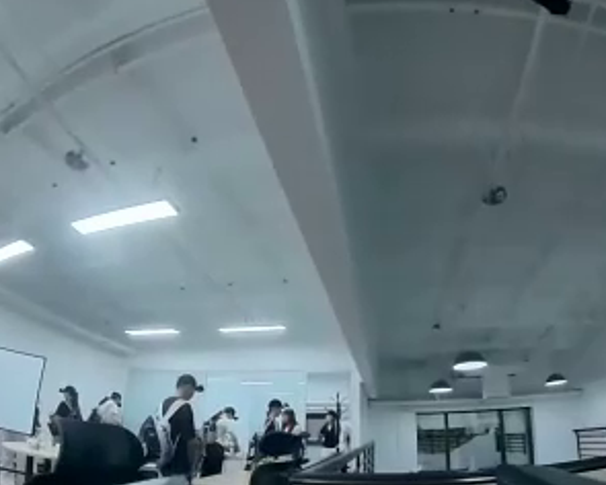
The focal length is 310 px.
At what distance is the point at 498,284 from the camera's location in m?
4.492

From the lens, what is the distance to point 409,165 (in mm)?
2999

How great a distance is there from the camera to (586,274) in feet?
12.736

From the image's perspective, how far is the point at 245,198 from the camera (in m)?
3.706

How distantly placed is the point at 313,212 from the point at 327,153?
0.346 meters

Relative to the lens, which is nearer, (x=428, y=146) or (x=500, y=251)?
(x=428, y=146)

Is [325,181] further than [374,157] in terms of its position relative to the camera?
No

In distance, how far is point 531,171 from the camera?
275.3 centimetres

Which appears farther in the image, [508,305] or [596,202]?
[508,305]

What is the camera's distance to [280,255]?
4657 mm

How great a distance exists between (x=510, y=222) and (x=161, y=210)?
3.773 meters

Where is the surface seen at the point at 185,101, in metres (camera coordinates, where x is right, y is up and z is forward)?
(-1.012, 1.242, 2.690)

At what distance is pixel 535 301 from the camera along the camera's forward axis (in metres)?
4.757

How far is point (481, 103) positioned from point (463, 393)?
6348 mm

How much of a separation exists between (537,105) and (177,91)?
9.750 ft

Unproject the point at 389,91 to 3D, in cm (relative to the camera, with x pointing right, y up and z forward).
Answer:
(64.6, 122.7, 242.0)

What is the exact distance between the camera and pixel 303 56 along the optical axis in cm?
93.6

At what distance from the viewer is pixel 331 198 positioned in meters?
1.424

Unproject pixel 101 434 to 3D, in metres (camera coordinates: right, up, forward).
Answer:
(-0.635, -0.534, 0.749)

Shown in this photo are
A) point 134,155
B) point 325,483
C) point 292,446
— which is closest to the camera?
point 325,483

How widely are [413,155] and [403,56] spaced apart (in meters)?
0.965

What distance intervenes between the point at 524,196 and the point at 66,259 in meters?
6.693

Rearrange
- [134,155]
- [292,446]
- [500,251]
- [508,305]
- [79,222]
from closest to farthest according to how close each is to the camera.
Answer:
[292,446]
[79,222]
[134,155]
[500,251]
[508,305]
